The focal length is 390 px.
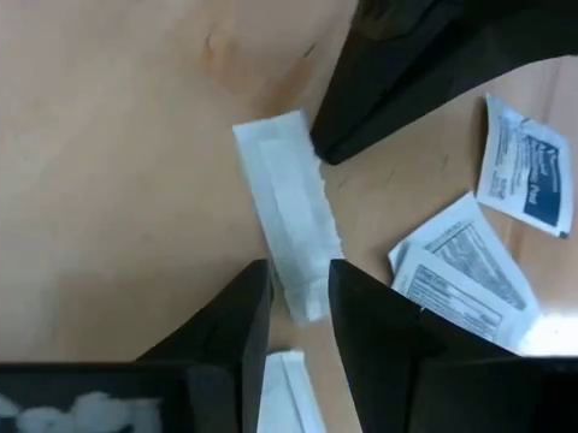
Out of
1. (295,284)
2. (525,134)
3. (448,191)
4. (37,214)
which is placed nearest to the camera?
(37,214)

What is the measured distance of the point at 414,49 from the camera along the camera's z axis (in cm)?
10.2

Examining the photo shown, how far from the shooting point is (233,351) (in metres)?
0.06

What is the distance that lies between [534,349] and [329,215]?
9.1cm

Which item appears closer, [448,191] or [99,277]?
[99,277]

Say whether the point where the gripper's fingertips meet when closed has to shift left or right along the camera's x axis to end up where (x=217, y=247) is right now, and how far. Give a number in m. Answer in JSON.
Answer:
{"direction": "left", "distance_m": 0.025}

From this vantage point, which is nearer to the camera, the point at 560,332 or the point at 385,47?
the point at 385,47

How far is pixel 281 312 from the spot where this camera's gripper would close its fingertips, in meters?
0.01

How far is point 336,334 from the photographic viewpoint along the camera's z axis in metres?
0.11

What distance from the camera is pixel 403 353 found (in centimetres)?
6.8

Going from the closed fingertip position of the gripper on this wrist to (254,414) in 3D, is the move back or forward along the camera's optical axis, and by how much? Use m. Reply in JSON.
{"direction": "back", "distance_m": 0.028}

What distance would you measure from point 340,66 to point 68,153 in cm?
8.0

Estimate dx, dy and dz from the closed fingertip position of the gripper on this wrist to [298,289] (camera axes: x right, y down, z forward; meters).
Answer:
(-0.003, 0.002, 0.004)

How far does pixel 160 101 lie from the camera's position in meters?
0.11

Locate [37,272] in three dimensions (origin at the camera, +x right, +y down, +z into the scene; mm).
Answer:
(-59, 13, 88)

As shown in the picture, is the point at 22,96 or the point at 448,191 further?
the point at 448,191

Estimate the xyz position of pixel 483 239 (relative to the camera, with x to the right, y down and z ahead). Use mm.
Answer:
(70, 9, 145)

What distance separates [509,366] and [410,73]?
3.24 inches

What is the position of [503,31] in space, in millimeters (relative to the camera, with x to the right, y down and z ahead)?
(52, -44, 96)

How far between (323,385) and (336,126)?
0.243 ft

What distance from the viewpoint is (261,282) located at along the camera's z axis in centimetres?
9.1

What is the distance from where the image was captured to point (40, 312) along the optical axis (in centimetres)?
8.7

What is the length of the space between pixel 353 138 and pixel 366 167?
0.058 ft

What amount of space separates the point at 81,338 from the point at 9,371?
0.06 metres

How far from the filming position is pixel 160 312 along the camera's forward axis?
97 millimetres

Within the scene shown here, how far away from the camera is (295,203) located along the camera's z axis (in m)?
0.12

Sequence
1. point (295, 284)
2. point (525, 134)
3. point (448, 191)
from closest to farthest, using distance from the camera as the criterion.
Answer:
point (295, 284) < point (448, 191) < point (525, 134)
